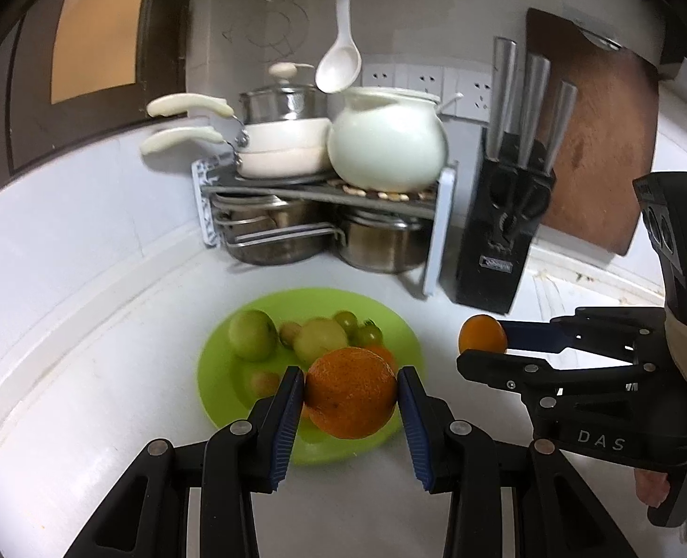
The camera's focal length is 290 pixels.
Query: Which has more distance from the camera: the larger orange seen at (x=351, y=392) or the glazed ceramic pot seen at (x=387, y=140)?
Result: The glazed ceramic pot.
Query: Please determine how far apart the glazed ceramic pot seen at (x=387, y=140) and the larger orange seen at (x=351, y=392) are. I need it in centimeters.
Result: ~27.1 cm.
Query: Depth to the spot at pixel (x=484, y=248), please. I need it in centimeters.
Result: ~32.5 cm.
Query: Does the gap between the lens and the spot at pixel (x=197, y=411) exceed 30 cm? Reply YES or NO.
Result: NO.
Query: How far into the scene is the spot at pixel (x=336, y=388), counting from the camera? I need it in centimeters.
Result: ~10.6 cm.
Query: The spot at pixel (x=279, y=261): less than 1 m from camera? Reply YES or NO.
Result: YES.
